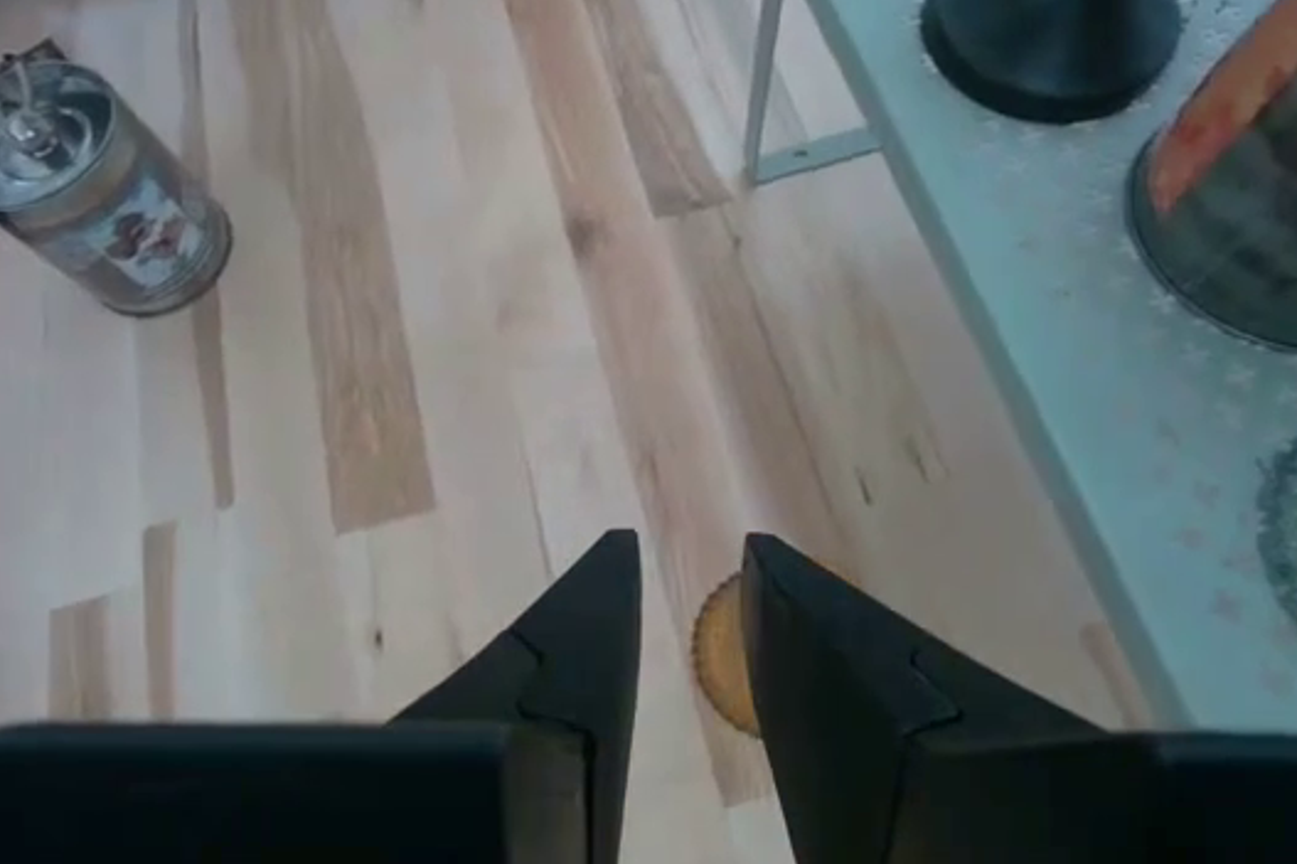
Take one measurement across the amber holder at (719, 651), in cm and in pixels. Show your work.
Actual size ≈ 5.1 cm
Edge pixels: (713, 592), (728, 724)
Apparent size = √((728 − 713)² + (724 − 592)²) = 133 px
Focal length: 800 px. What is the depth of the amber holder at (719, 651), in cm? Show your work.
Depth = focal length × actual size / apparent size = 800 × 5.1 / 133 = 30.7 cm
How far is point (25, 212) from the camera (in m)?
0.32
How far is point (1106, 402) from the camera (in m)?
0.19
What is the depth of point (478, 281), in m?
0.39
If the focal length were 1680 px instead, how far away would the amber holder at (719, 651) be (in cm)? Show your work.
Depth = focal length × actual size / apparent size = 1680 × 5.1 / 133 = 64.4 cm
